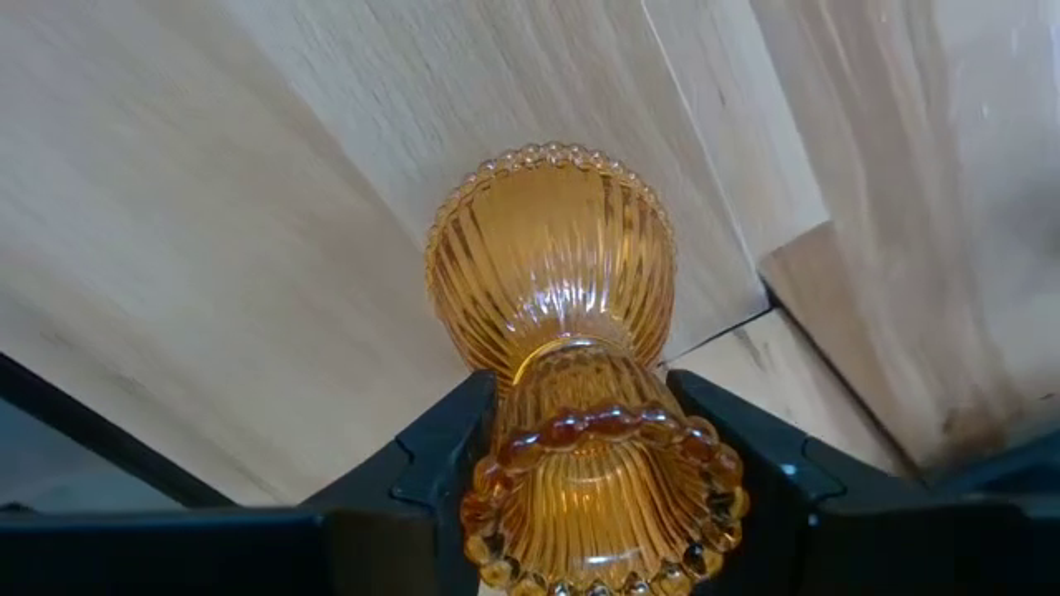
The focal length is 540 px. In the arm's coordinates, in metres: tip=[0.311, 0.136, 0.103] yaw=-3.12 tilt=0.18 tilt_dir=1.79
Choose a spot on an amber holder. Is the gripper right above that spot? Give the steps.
Amber holder: pixel (572, 308)
Where the gripper would land: (591, 388)
Error right in the picture: about -0.004 m
Error up in the picture: about 0.009 m
Picture right, in the arm's axes = (cos(yaw), sin(yaw)) = (cos(-3.12), sin(-3.12)) = (-1.000, -0.022)
Picture up, in the arm's axes = (-sin(yaw), cos(yaw)) = (0.022, -1.000)
Move = error right * picture right + error up * picture up = -0.004 * (-1.000, -0.022) + 0.009 * (0.022, -1.000) = (0.004, -0.009) m
New position = tip + move = (0.311, 0.136) + (0.004, -0.009) = (0.315, 0.127) m
Length of the move = sqrt(0.004^2 + (-0.009)^2) = 0.010 m
Lined up (within 0.02 m)? 0.010 < 0.02, so yes
